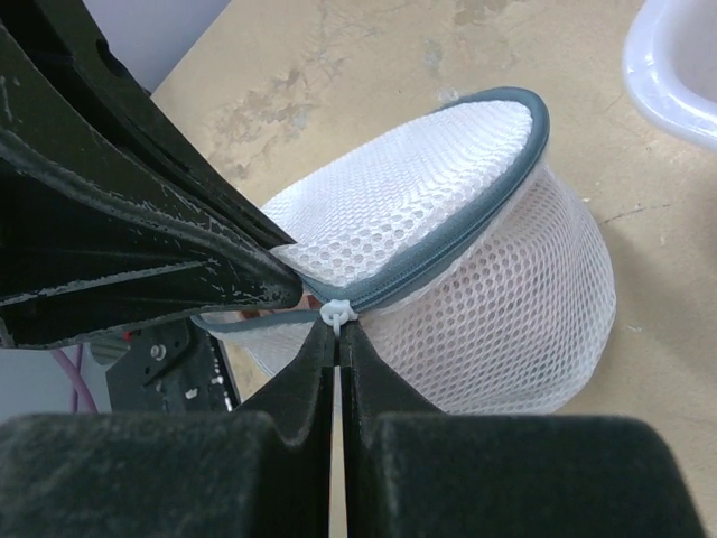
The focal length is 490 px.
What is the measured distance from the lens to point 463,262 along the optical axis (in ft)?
0.474

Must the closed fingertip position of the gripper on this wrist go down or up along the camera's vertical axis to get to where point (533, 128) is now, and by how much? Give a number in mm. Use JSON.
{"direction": "up", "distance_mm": 63}

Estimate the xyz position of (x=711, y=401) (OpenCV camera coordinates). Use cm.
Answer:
(15.1, 5.7, 20.9)

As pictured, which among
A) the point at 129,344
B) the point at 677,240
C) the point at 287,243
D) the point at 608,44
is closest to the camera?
the point at 287,243

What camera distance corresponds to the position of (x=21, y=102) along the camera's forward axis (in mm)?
77

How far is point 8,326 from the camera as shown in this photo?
11.4cm

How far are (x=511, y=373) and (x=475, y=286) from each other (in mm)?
41

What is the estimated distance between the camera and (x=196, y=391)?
376 mm

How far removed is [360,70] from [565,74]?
0.162 m

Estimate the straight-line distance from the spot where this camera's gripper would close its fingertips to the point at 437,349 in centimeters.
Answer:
3.3

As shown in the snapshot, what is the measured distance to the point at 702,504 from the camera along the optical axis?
200mm

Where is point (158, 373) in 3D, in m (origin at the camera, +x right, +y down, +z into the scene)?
(-0.169, 0.089, 0.401)

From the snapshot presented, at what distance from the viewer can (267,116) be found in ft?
1.440

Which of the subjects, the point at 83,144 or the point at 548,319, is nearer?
the point at 83,144

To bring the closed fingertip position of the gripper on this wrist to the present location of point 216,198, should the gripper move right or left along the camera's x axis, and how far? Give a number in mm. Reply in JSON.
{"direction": "left", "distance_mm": 31}

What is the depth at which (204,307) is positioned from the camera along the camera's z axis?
138 mm

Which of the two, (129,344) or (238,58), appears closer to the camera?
(129,344)

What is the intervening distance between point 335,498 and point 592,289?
0.150m

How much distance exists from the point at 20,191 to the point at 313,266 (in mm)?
71

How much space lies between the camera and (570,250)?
0.176 meters

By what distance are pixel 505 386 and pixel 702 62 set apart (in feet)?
0.435

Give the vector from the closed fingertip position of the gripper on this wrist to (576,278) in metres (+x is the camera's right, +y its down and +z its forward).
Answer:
(0.086, -0.014, 0.030)

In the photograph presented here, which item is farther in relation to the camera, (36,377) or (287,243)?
(36,377)

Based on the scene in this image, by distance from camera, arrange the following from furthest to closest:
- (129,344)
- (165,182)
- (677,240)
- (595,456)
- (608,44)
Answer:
(129,344) > (608,44) > (677,240) > (165,182) > (595,456)

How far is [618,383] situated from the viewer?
22.9cm

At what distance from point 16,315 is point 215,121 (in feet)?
1.319

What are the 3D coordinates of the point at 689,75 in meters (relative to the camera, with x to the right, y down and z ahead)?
(0.111, -0.065, 0.165)
